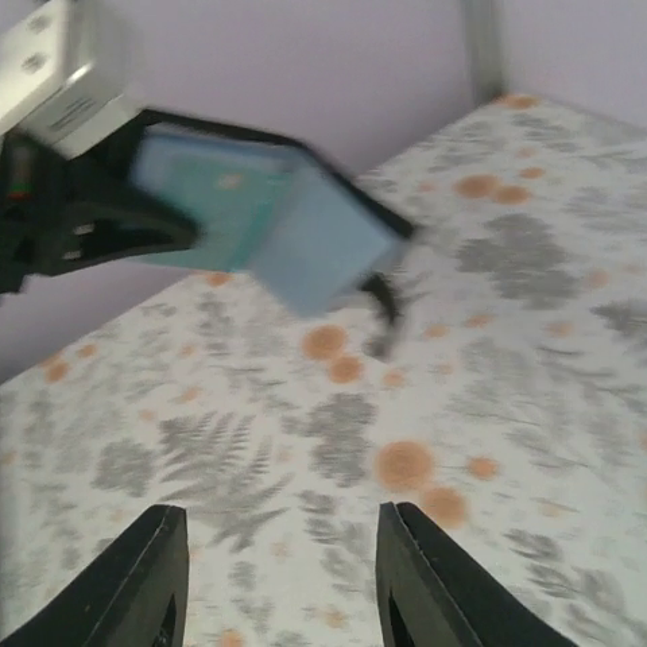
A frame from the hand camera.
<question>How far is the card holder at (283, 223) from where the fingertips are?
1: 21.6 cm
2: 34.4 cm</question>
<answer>1</answer>
